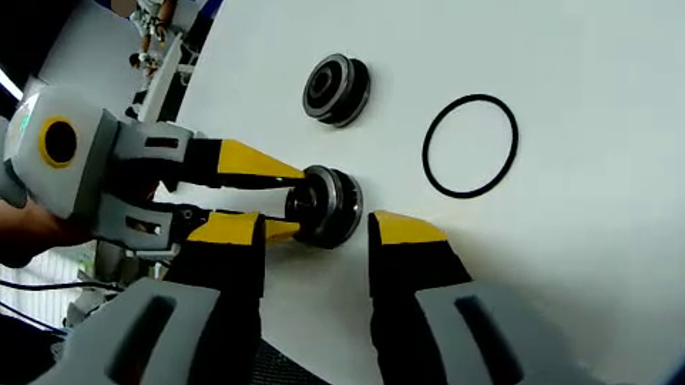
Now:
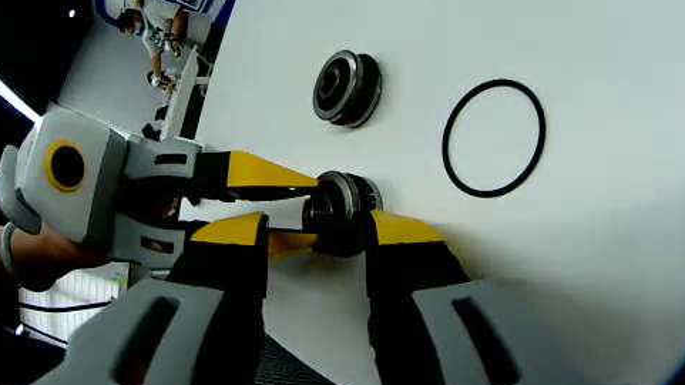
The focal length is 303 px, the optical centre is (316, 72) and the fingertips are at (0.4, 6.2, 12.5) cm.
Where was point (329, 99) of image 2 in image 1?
[320, 98]
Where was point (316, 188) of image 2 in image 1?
[302, 181]
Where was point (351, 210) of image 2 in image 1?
[333, 204]
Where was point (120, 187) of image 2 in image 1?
[108, 166]
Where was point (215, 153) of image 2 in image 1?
[207, 139]
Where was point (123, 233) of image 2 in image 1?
[108, 212]
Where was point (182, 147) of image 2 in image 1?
[174, 132]
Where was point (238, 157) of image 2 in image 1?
[229, 145]
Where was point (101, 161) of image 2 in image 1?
[93, 140]
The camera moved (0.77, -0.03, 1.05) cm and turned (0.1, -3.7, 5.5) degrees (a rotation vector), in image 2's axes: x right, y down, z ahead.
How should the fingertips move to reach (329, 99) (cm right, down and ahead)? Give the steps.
Match in image 1: (320, 98)
Lens distortion: small
Without the rotation = (320, 98) rotated by (-0.1, 3.7, -5.5) degrees = (342, 97)
Shift in x = 342 - 329 = 13 px
Pixels from centre = 342 - 316 = 26 px
Depth = (focal length * move right - pixels from centre * move ahead) / shift = (303 * 0.77 - 26 * 1.05) / 13 = (233.31 - 27.3) / 13 = 206.01 / 13 = 15.8 cm
Right of the camera = (x - centre x) * depth / focal length = (329 - 316) * 15.8 / 303 = 0.7 cm
Down from the camera = (y - centre y) * depth / focal length = (99 - 72) * 15.8 / 303 = 1.4 cm
Offset = (right, down, depth) - fingertips = (0.7, 1.4, 15.8) - (0.4, 6.2, 12.5) = (0.3, -4.8, 3.3) cm
Is that point where the fingertips would close? no
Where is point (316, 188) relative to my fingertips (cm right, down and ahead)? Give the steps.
Match in image 1: (302, 181)
Lens distortion: small
Without the rotation = (302, 181) rotated by (-0.1, 3.7, -5.5) degrees = (332, 182)
Shift in x = 332 - 316 = 16 px
Pixels from centre = 332 - 316 = 16 px
Depth = (focal length * move right - pixels from centre * move ahead) / shift = (303 * 0.77 - 16 * 1.05) / 16 = (233.31 - 16.8) / 16 = 216.51 / 16 = 13.5 cm
Right of the camera ≈ 0.0 cm
Down from the camera ≈ 5.4 cm
Offset = (right, down, depth) - fingertips = (0.0, 5.4, 13.5) - (0.4, 6.2, 12.5) = (-0.4, -0.8, 1.0) cm
Is that point where the fingertips would close? maybe
